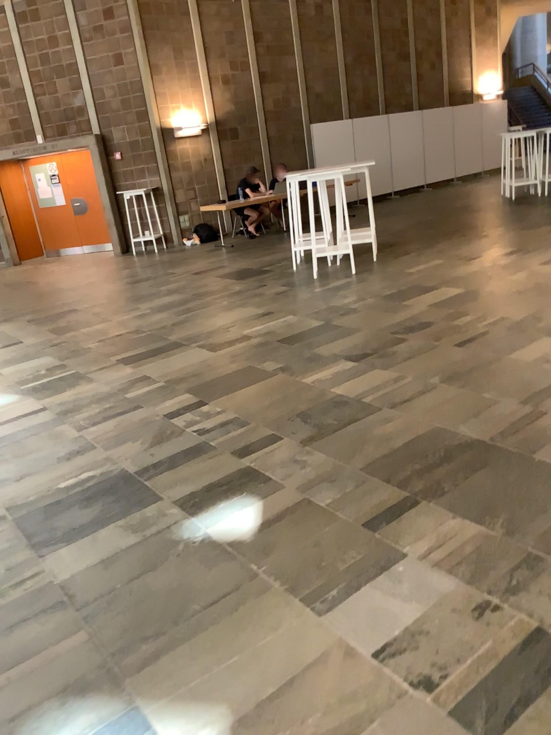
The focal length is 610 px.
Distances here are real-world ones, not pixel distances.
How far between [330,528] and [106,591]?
0.90 m

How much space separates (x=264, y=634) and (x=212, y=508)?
0.83m

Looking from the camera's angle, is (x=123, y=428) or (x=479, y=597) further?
(x=123, y=428)

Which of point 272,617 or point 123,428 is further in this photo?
point 123,428

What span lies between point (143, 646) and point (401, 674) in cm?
84

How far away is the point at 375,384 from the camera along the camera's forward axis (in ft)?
12.7

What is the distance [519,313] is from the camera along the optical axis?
15.5 feet

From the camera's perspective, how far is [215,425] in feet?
11.8

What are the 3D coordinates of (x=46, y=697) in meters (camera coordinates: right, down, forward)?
(-0.69, 1.03, 1.85)

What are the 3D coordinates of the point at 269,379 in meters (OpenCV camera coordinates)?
(-0.03, 0.14, 4.22)

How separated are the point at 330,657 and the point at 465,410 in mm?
1845

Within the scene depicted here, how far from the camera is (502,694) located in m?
1.66

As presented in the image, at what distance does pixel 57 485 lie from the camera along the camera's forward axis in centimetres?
314

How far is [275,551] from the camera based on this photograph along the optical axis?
7.86ft

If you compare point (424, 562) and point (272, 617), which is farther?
point (424, 562)

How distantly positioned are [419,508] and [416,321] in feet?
8.55

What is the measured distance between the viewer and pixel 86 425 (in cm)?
385

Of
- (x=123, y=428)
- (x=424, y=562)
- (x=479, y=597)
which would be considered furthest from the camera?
(x=123, y=428)

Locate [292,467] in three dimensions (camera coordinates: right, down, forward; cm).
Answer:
(9, 54, 301)

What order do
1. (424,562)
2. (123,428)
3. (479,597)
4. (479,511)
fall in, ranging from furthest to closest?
(123,428)
(479,511)
(424,562)
(479,597)

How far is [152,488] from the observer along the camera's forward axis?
2.98 m

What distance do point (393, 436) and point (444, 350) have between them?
51.4 inches

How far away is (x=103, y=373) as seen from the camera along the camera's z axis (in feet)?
15.7
